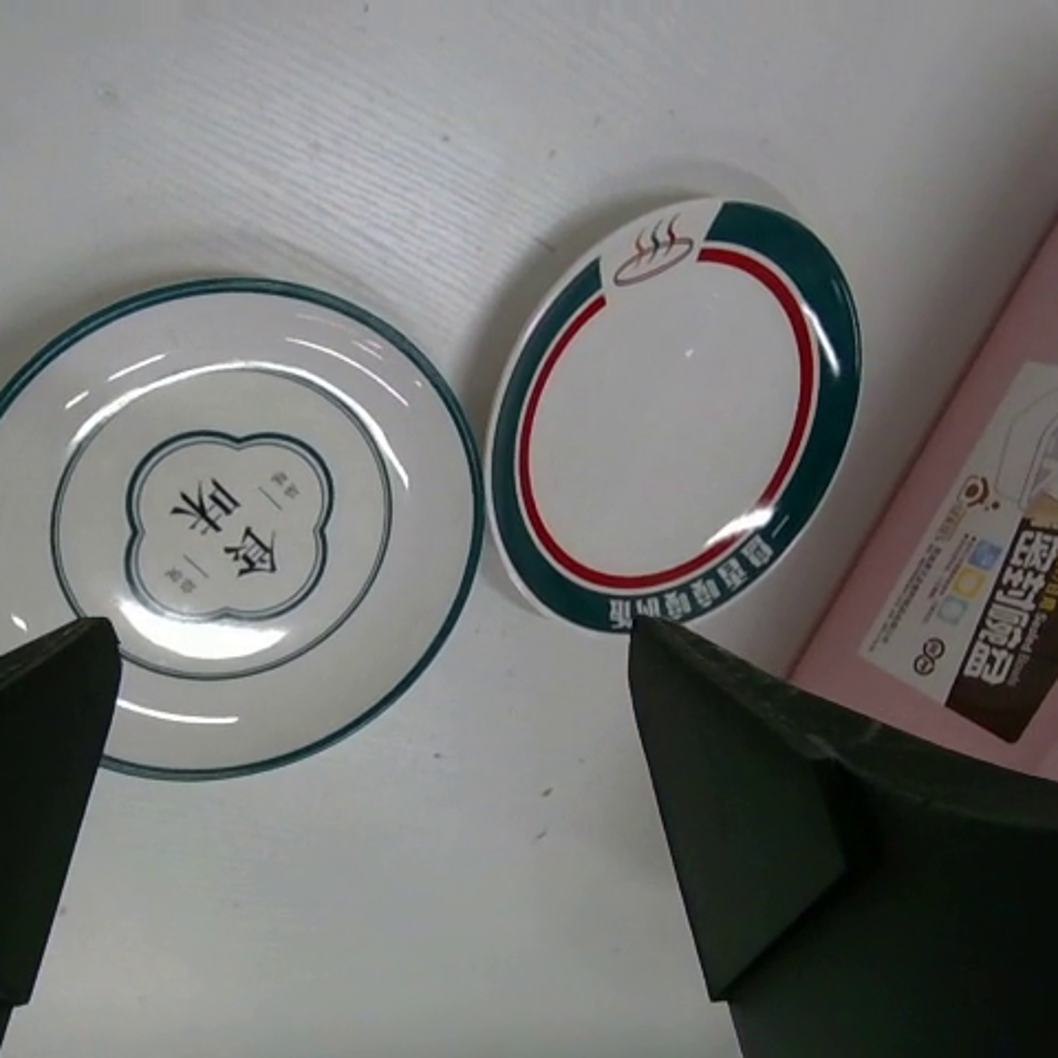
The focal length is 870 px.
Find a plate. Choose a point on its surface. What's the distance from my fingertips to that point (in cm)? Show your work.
Where the fingertips would meet: at (367, 635), depth ~ 14.9 cm
Plate: at (682, 395), depth ~ 34.7 cm
Forward = object depth - fingertip depth = 34.7 - 14.9 = 19.8 cm
Right of the fingertips ~ 11.9 cm
Down from the fingertips ~ -7.5 cm
Straight-line distance = sqrt(forward**2 + right**2 + down**2) = sqrt(19.8**2 + 11.9**2 + (-7.5)**2) = 24.3 cm
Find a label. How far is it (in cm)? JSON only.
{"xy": [995, 600], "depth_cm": 35.8}
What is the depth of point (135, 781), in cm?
32.7
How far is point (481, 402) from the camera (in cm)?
31.8
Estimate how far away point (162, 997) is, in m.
0.38
